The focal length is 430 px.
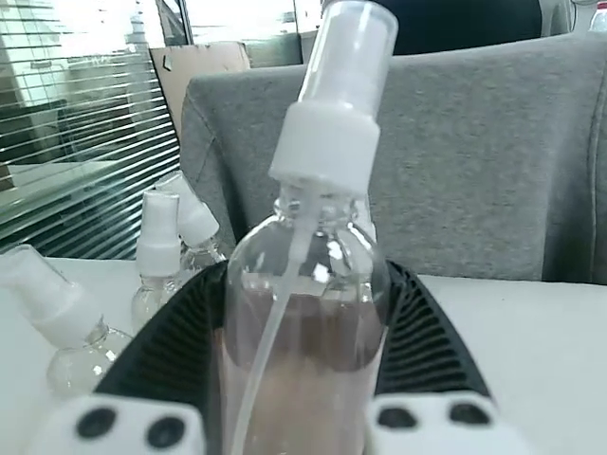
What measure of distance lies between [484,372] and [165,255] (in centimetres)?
22.1

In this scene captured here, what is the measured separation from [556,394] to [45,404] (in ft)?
1.189

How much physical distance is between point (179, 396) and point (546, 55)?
341mm

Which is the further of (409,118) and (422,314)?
(409,118)

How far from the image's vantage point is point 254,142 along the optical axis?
420 mm

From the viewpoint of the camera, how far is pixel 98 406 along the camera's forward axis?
7.5cm

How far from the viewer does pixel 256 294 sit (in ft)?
0.356

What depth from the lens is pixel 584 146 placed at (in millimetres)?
326

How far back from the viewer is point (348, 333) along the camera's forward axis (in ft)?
0.357

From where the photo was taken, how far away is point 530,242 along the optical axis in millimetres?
342

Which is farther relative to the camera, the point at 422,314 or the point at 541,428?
the point at 541,428

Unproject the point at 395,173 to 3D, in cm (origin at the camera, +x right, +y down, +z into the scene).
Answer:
(7.0, -4.5, 36.1)

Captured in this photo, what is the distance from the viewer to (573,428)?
0.238 meters

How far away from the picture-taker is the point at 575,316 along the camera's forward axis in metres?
0.333

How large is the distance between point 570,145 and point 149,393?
344mm

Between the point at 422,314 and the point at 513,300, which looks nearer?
the point at 422,314

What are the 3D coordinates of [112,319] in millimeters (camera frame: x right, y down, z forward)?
(-205, 95, 440)

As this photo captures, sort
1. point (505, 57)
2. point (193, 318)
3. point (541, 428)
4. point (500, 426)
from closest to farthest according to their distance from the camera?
point (500, 426)
point (193, 318)
point (541, 428)
point (505, 57)

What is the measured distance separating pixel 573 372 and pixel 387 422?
265 mm

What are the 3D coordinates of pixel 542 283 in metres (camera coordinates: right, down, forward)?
(0.203, 0.050, 0.380)

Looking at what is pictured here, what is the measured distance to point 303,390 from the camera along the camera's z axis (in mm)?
113

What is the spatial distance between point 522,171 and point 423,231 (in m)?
0.089

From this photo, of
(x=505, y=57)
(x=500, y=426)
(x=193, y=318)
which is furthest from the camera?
(x=505, y=57)
